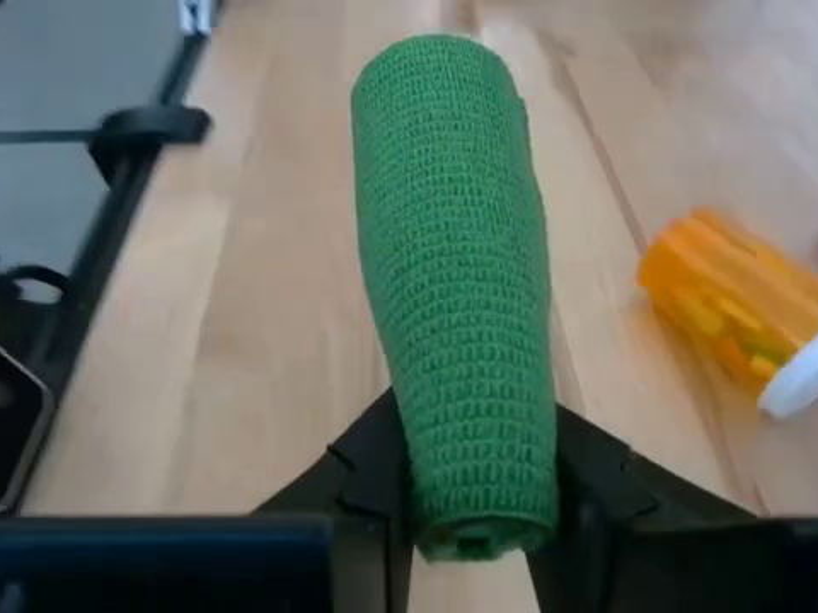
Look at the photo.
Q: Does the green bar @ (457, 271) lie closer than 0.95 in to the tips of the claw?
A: No.
